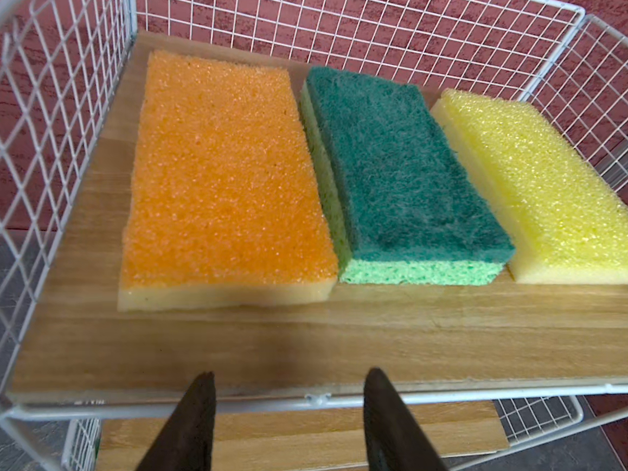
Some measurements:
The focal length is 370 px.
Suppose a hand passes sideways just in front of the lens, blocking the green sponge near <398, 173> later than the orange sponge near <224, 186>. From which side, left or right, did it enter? left
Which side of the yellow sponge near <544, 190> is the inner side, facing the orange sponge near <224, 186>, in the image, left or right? left
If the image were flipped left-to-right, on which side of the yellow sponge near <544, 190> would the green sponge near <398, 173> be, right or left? right
